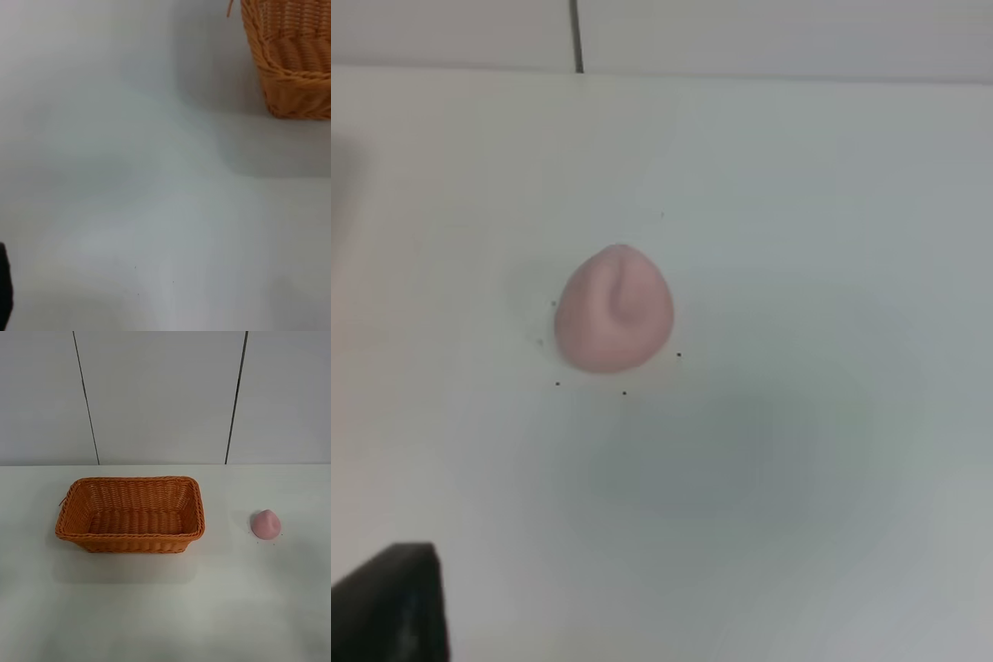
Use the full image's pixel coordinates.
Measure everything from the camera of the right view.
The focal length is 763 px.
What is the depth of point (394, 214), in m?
0.550
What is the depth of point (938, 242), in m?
0.532
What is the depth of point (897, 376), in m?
0.454
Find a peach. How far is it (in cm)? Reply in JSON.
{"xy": [612, 311], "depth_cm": 44.9}
